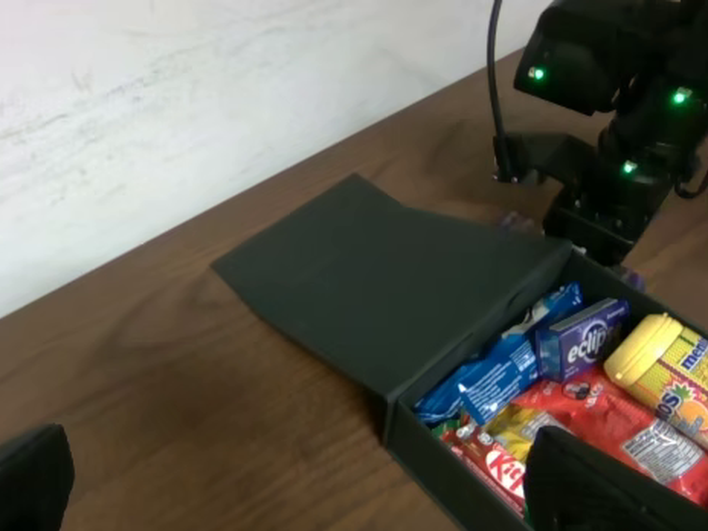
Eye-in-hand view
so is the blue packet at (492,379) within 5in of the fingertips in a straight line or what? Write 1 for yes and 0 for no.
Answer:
0
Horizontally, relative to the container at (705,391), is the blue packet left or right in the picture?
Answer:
Left
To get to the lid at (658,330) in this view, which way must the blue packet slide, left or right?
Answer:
Right
